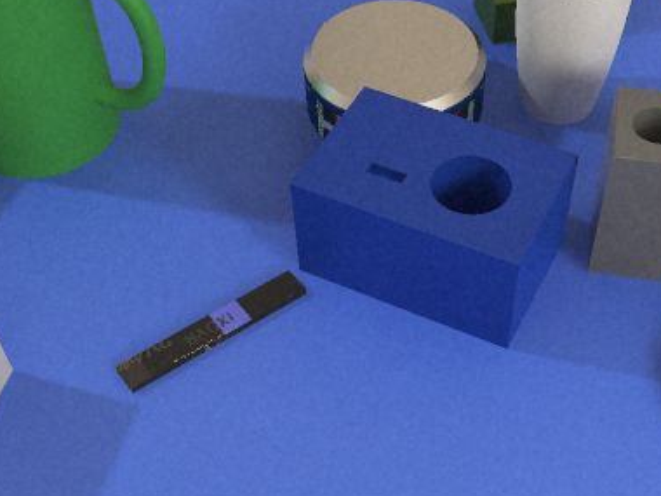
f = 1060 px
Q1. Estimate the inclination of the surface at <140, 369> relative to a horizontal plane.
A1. 1 deg

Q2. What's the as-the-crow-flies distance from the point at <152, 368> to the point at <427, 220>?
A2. 12 cm

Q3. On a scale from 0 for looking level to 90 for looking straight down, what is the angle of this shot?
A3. 49 deg

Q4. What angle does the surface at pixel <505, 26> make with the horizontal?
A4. 90 deg

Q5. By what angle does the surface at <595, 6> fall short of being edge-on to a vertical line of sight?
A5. 1 deg

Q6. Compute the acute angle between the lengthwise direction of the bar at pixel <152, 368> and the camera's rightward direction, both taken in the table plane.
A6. 35 deg

